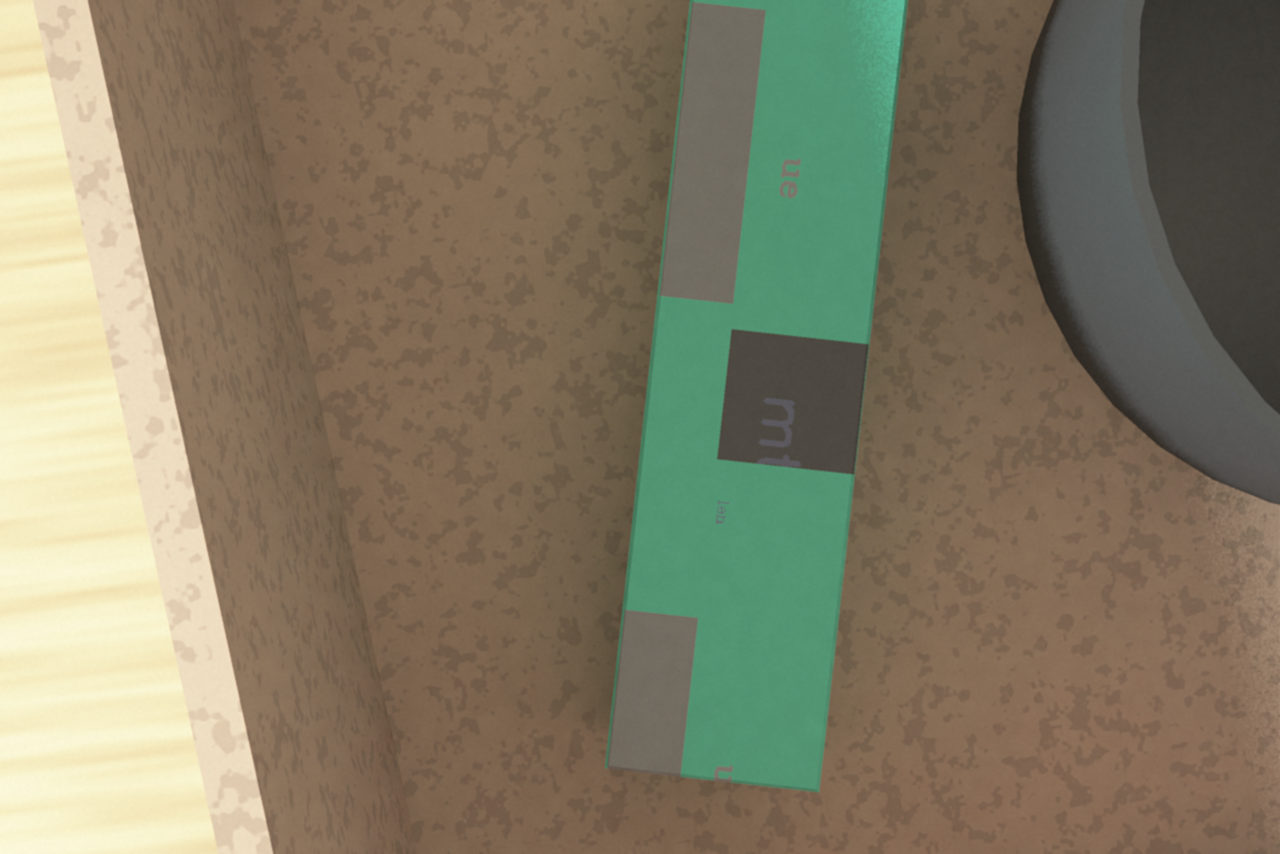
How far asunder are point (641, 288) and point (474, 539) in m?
0.069

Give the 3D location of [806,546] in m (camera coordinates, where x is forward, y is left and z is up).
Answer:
(0.348, -0.035, -0.025)

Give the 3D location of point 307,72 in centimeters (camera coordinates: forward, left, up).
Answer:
(38.5, 7.7, 8.2)

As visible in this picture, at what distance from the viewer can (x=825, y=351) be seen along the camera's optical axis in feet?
1.140

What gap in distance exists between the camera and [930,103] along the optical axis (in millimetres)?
384

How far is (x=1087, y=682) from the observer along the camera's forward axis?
38.5cm

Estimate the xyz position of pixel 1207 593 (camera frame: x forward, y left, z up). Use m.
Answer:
(0.384, -0.130, -0.038)

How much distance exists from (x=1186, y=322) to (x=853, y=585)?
11.9 cm

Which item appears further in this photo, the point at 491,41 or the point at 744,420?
the point at 491,41

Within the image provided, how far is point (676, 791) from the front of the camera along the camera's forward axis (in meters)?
0.386

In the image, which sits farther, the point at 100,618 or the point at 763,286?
the point at 100,618

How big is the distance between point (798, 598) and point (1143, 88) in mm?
142

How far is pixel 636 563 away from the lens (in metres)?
0.348

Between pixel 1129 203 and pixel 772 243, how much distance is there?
80 millimetres

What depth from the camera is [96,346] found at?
15.31 inches

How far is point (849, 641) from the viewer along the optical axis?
15.16 inches

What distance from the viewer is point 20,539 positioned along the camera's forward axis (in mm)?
390

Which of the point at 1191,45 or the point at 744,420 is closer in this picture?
the point at 744,420

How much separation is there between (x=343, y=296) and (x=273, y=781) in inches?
5.48

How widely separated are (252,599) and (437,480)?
3.91 inches

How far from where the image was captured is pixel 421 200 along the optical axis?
385 millimetres
